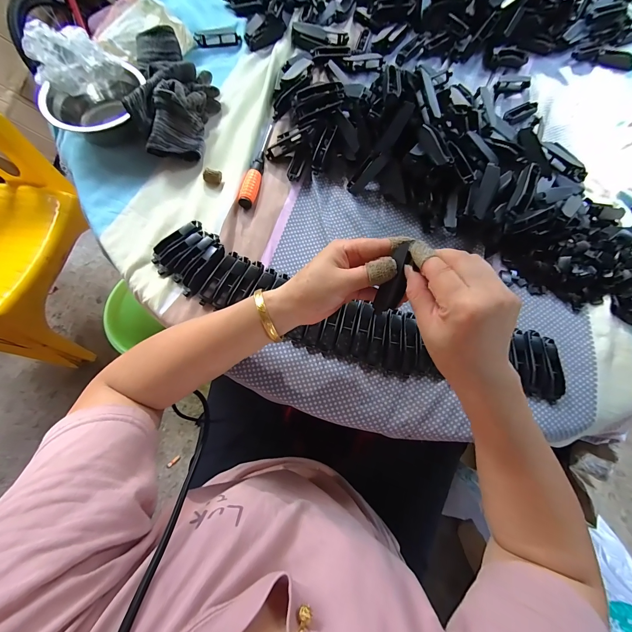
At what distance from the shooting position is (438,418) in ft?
1.071

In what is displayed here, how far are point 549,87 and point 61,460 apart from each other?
2.777ft

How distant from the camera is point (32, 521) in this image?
0.180 m

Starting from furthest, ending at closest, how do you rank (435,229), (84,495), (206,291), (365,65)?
1. (365,65)
2. (435,229)
3. (206,291)
4. (84,495)

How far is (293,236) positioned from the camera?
1.299 feet

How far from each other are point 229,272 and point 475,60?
1.967 ft

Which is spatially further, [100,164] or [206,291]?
[100,164]

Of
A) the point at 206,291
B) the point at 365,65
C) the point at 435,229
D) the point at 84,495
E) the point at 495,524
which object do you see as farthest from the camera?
the point at 365,65

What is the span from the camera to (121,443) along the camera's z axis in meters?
0.240

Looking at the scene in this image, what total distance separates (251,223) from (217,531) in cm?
33.6

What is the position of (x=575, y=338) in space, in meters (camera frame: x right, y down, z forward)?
(0.324, 0.029, 0.365)

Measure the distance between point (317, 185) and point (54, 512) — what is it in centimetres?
42.2

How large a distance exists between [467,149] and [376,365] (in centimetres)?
30.7

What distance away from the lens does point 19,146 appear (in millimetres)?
864

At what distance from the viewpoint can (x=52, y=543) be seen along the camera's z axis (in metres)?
0.171

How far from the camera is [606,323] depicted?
367mm

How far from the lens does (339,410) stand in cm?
32.5

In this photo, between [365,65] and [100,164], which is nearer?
[100,164]

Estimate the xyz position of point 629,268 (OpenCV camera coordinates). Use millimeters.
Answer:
(410, -63, 383)

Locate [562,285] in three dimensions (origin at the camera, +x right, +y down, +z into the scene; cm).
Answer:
(31.9, -3.9, 37.9)

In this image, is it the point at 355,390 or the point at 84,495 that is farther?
the point at 355,390

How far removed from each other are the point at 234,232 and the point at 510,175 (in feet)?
1.166

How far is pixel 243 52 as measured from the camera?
51.3 centimetres
